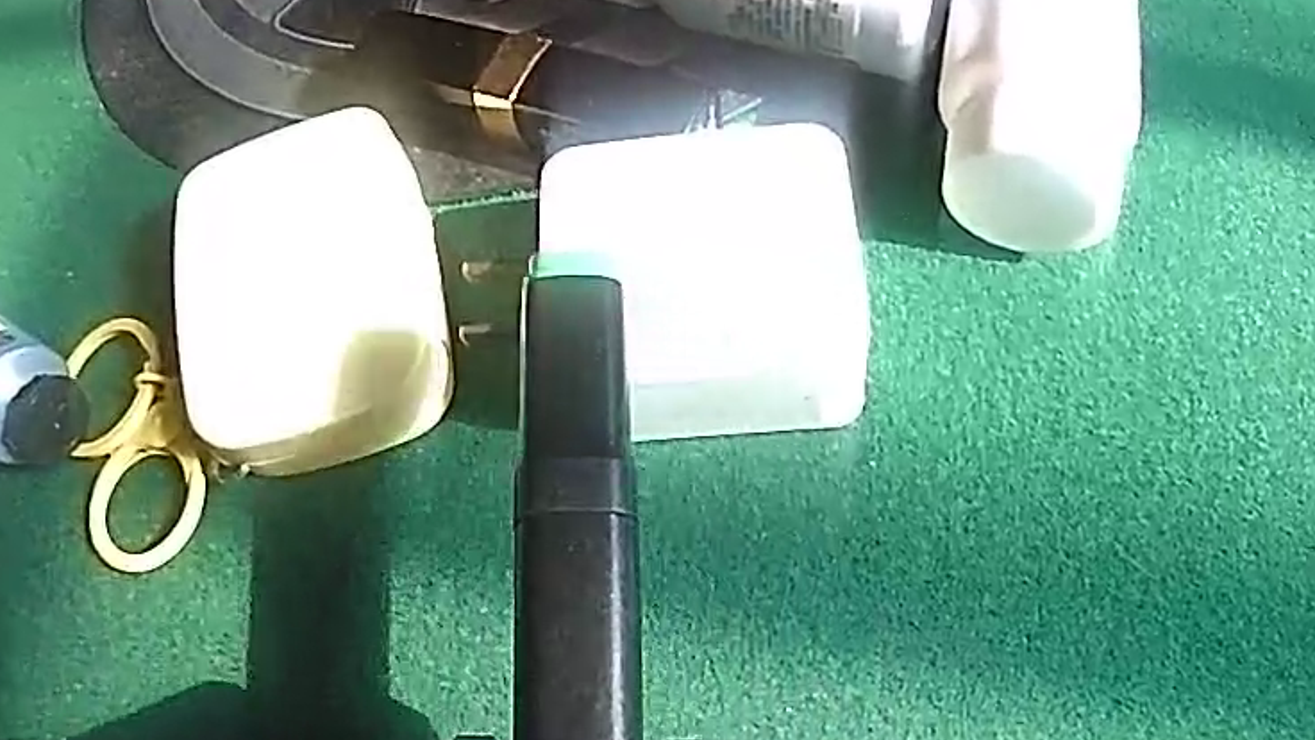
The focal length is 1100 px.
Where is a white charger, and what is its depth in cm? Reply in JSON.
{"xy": [703, 285], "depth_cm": 16.2}
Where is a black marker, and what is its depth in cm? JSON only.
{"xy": [577, 669], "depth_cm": 12.1}
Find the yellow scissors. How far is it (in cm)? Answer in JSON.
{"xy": [136, 472], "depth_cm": 20.0}
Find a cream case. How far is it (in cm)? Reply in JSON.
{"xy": [309, 294], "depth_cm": 18.1}
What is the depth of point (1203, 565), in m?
0.154
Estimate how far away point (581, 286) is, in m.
0.143
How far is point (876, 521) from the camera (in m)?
0.169
